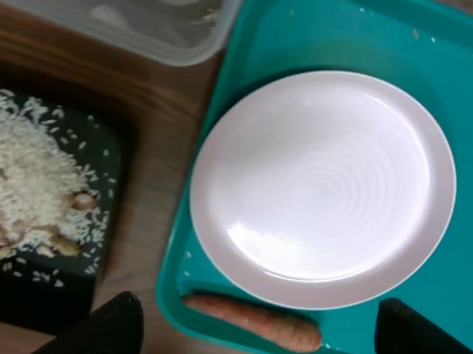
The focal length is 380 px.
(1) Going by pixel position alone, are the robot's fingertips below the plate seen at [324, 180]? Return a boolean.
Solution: True
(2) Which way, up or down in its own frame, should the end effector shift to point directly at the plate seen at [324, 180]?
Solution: Down
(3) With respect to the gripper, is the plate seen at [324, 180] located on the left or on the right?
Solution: Right
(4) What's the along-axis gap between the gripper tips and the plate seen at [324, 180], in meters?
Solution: 0.174 m
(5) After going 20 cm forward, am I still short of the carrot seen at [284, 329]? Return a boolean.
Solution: False
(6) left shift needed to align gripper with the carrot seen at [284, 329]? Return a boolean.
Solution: False
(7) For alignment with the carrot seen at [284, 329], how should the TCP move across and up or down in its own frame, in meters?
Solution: Right by 0.020 m, then down by 0.177 m
